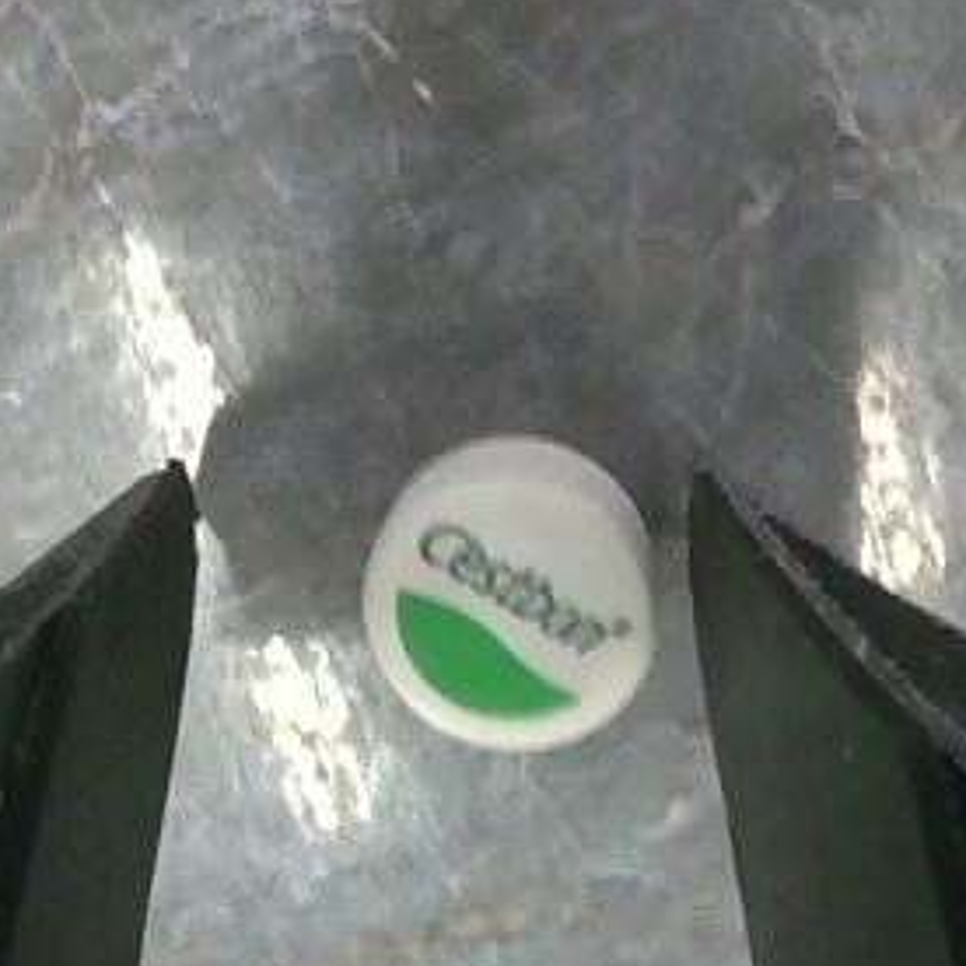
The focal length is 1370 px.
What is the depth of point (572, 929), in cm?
16.5
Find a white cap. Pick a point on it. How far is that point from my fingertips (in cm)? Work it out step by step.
Where the fingertips would meet: pixel (444, 509), depth ≈ 14.9 cm
White cap: pixel (512, 614), depth ≈ 14.5 cm
Ahead = object depth - fingertip depth = 14.5 - 14.9 = -0.4 cm
Right of the fingertips ≈ 0.7 cm
Down from the fingertips ≈ 1.1 cm
Straight-line distance = sqrt(ahead^2 + right^2 + down^2) = sqrt((-0.4)^2 + 0.7^2 + 1.1^2) = 1.4 cm
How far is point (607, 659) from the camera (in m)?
0.15
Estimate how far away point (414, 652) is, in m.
0.15
